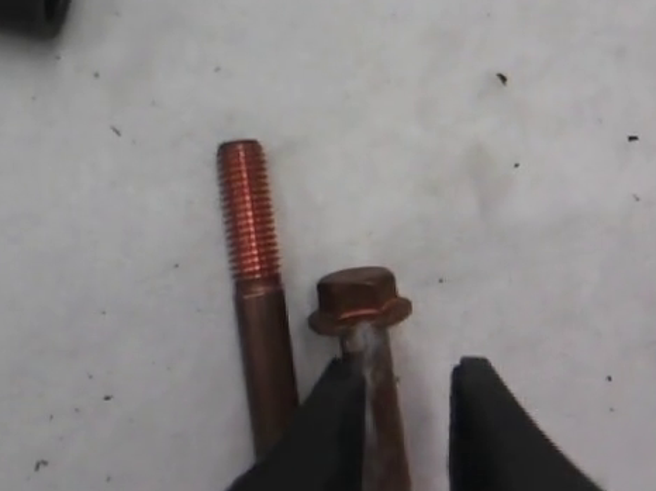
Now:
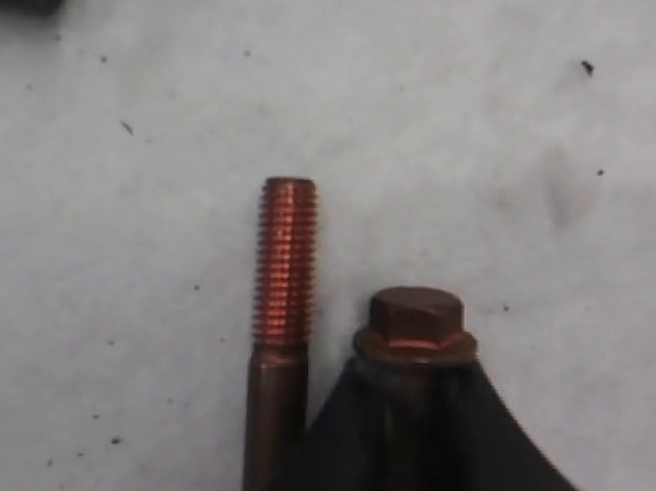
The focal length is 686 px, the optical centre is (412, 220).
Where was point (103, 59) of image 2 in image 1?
[95, 75]
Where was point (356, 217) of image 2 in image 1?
[312, 204]
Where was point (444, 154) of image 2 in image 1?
[384, 151]
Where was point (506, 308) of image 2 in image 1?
[440, 280]
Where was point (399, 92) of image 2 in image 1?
[345, 99]
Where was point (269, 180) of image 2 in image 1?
moved
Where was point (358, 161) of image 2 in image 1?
[312, 157]
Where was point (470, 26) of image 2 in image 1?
[404, 44]
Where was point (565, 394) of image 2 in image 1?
[492, 353]
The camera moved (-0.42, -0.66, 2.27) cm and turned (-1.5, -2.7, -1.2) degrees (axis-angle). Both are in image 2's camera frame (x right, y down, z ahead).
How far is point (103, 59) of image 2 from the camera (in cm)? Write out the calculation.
Same point in image 1: (95, 75)
Lens distortion: small
Corrected for the turn = (95, 75) rotated by (1.5, 2.7, 1.2) degrees = (135, 53)
Disparity in x = 135 − 103 = 32 px
Pixels from centre = 135 − 412 = -277 px
Depth = (focal length × move right − pixels from centre × move ahead) ÷ disparity = (686 × (-0.42) − (-277) × 2.27) ÷ 32 = (-288.12 − (-628.79)) ÷ 32 = 340.67 ÷ 32 = 10.6 cm
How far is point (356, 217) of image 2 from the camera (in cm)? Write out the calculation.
Same point in image 1: (312, 204)
Lens distortion: small
Corrected for the turn = (312, 204) rotated by (1.5, 2.7, 1.2) degrees = (345, 184)
Disparity in y = 184 − 217 = -33 px
Pixels from centre = 184 − 220 = -36 px
Depth = (focal length × move down − pixels from centre × move ahead) ÷ disparity = (686 × (-0.66) − (-36) × 2.27) ÷ (-33) = (-452.76 − (-81.72)) ÷ (-33) = -371.04 ÷ (-33) = 11.2 cm
